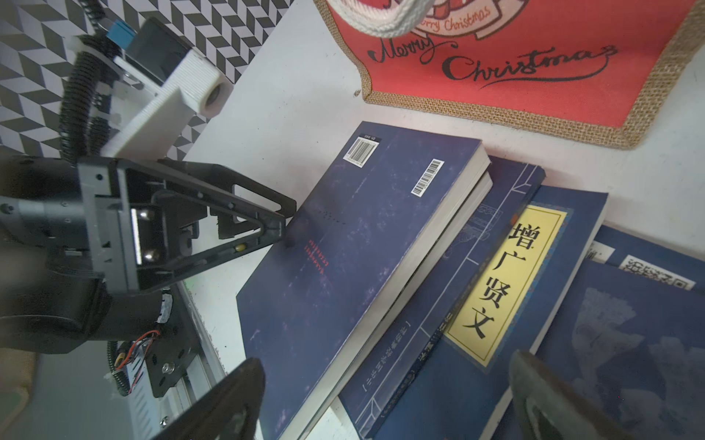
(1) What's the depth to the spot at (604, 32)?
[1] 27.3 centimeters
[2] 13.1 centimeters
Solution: [2] 13.1 centimeters
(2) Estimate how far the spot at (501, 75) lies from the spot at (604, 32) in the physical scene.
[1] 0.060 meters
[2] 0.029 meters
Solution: [1] 0.060 meters
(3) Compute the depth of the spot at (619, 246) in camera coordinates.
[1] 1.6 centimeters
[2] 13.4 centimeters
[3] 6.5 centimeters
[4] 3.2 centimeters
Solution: [2] 13.4 centimeters
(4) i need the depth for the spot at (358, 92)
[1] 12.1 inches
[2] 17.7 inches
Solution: [1] 12.1 inches
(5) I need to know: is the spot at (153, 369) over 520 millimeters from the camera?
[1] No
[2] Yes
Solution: [1] No
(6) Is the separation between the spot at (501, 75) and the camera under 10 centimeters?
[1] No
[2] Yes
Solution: [1] No
